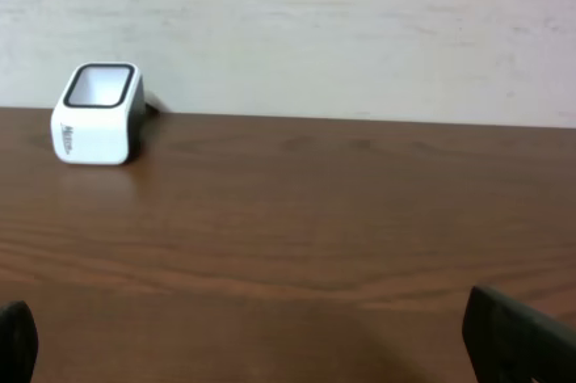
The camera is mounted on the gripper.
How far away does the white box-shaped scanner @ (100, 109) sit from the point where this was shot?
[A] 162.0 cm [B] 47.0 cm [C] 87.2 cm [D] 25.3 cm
[B] 47.0 cm

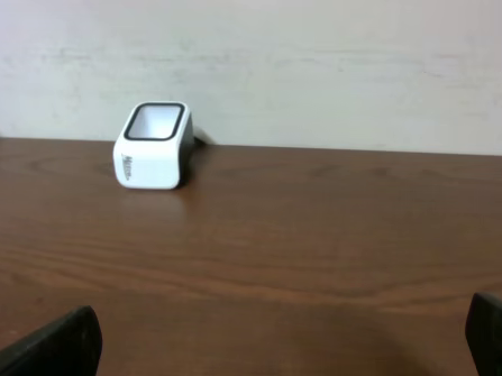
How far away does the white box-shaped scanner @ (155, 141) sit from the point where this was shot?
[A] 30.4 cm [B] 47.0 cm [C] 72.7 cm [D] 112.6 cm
[B] 47.0 cm

